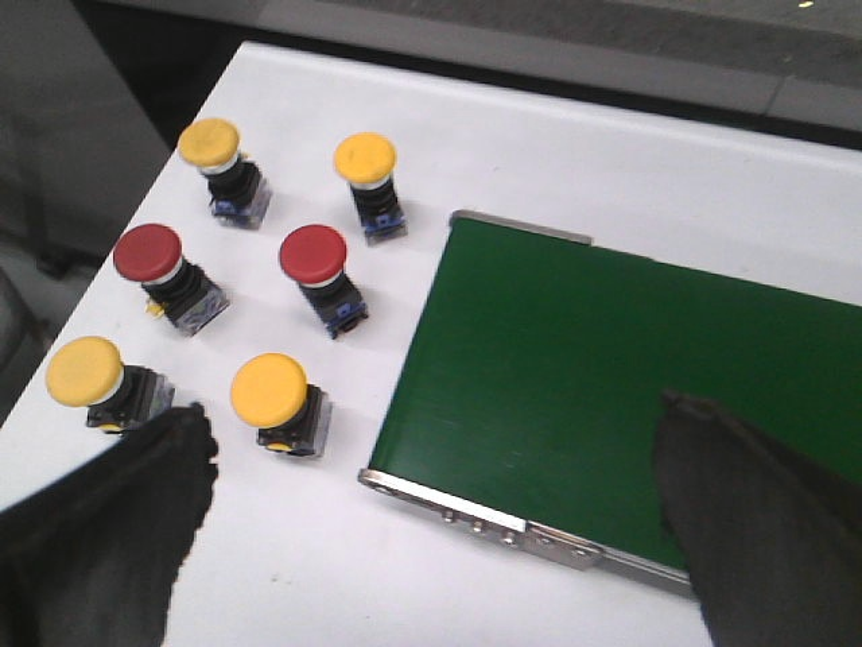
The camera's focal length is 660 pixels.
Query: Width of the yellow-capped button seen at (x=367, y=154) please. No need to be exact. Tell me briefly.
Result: My estimate is 36 millimeters.
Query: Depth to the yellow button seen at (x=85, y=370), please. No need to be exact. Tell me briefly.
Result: Approximately 337 millimeters.
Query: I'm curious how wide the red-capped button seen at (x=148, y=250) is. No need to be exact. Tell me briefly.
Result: That'd be about 38 millimeters.
